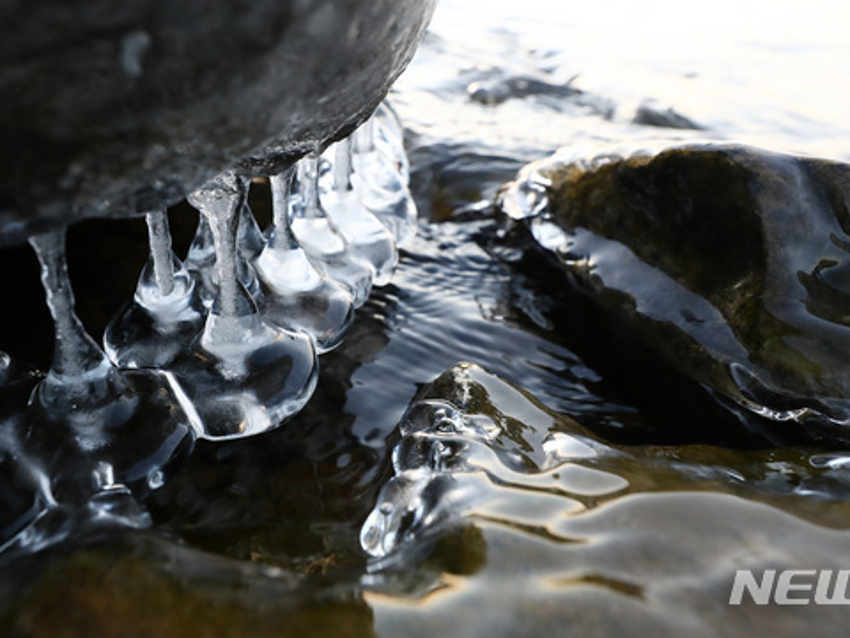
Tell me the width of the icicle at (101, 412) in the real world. 2.5 inches
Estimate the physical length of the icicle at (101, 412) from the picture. 5.0 inches
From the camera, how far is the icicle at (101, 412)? 15.2 inches
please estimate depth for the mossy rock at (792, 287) 21.3 inches
